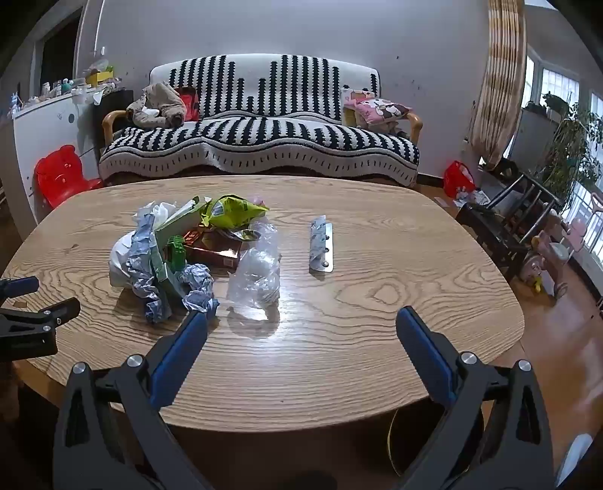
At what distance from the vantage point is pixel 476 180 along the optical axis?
196.8 centimetres

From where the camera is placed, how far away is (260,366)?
0.666 ft

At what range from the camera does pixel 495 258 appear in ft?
2.748

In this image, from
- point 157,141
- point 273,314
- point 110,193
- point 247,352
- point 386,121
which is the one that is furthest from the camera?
point 386,121

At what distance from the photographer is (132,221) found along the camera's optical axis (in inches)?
14.31

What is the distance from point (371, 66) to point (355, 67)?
7.24 inches

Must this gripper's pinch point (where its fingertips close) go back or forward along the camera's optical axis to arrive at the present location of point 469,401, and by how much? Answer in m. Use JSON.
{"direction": "back", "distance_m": 0.086}

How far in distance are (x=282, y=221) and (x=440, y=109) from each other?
79.81 inches

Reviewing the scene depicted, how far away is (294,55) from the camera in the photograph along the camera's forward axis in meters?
1.132

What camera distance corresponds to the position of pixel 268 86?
3.859ft

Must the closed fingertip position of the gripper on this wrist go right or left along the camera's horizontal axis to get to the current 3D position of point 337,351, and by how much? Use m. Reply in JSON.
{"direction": "right", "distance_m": 0.036}

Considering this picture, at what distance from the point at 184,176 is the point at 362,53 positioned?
1483 mm

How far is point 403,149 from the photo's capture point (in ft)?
3.263

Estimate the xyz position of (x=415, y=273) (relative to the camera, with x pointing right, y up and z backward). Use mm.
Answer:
(176, -39, -330)

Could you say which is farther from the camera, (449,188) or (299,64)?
(449,188)

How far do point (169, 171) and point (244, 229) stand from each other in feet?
2.772

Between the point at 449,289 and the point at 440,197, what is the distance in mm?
1863

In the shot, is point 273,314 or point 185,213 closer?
point 273,314

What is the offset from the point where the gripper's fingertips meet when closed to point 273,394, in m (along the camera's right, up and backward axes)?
(-0.028, -0.099, -0.053)

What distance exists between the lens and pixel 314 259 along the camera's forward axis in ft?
1.074

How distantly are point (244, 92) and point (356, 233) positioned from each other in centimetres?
129.4

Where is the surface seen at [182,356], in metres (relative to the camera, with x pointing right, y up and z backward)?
(-0.049, -0.044, -0.078)

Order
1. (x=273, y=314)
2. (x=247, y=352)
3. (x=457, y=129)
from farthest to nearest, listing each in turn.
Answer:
(x=457, y=129) > (x=273, y=314) > (x=247, y=352)

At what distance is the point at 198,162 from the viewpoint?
2.883 ft

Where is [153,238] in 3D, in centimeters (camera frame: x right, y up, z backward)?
(-17.6, 1.1, -23.1)

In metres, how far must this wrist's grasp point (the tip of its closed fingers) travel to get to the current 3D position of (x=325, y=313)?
0.142

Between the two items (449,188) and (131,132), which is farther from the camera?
(449,188)
